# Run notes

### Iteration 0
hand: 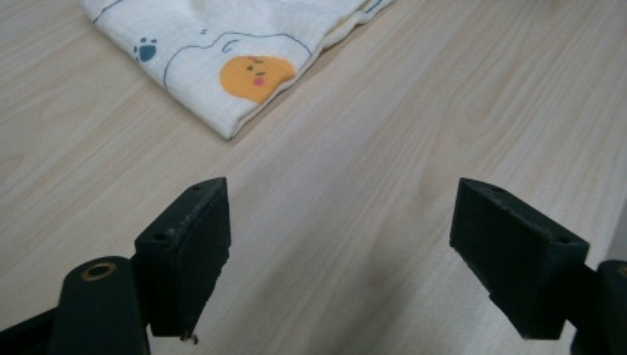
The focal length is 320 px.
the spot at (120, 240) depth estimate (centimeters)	13.5
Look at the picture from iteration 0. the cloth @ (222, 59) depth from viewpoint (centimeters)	16.7

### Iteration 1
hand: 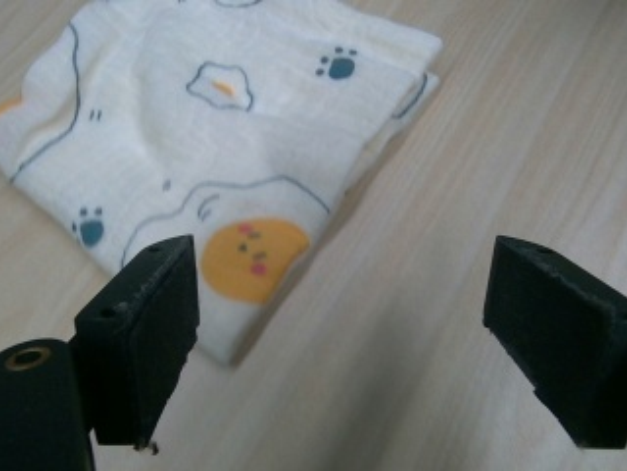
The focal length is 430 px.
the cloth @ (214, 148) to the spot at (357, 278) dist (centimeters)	7.4

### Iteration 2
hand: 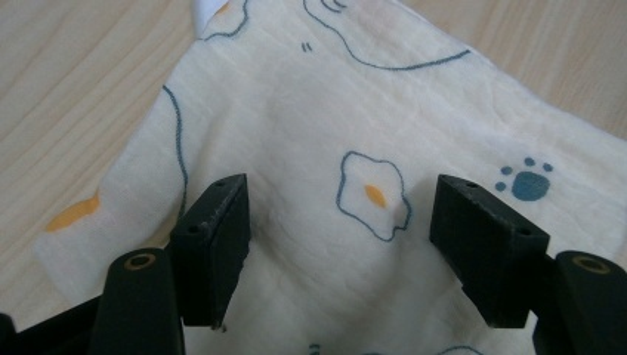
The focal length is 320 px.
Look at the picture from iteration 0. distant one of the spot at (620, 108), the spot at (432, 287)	spot at (620, 108)

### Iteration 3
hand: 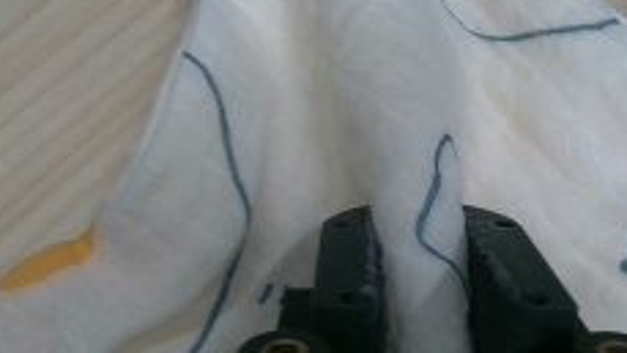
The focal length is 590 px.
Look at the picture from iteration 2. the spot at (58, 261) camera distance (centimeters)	10.8
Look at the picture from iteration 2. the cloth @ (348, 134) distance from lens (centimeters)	10.1
